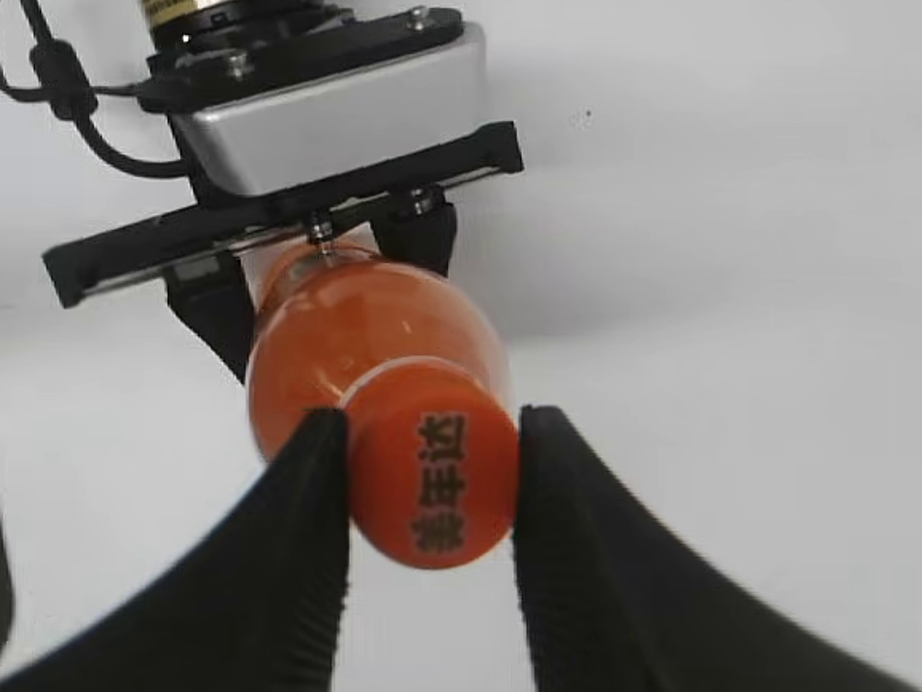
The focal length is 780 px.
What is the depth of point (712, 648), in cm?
6.3
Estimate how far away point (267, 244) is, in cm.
25.5
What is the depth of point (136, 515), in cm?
34.7
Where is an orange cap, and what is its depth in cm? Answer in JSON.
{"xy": [434, 445], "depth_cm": 11.4}
